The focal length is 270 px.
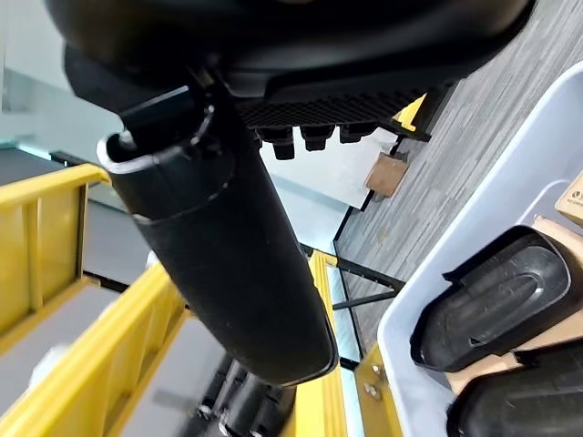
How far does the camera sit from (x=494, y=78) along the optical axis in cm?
128.7

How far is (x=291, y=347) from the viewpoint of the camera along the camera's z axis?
0.081m

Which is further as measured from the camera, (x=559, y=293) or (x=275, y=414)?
(x=275, y=414)

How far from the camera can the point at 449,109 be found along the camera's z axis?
158.1 centimetres

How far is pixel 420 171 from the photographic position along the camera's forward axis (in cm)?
165.5

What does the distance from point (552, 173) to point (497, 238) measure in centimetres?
14.3

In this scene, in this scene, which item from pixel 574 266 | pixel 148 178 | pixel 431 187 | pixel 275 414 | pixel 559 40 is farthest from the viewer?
pixel 431 187

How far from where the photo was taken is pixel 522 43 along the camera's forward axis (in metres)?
1.176

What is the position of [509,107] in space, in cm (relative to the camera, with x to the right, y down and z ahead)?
(89.3, -48.1, 112.1)

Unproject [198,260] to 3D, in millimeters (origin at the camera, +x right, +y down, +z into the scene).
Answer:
(-22, 8, 65)

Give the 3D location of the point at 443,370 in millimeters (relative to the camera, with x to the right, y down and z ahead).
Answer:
(244, 233, 441)

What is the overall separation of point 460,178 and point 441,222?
21.6cm

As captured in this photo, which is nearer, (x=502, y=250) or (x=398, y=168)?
(x=502, y=250)

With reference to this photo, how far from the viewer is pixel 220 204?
6.2cm

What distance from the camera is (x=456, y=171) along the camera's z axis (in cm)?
131.6

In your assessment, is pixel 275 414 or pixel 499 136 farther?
pixel 499 136

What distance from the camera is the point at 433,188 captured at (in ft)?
4.778

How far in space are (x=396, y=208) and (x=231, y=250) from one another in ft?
6.078

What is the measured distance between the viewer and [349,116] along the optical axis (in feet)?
0.235

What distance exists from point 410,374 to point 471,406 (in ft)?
0.332

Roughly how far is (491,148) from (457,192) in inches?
8.43

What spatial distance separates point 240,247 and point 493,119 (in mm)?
1510

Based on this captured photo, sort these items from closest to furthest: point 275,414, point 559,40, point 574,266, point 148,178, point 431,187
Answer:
point 148,178 < point 574,266 < point 275,414 < point 559,40 < point 431,187
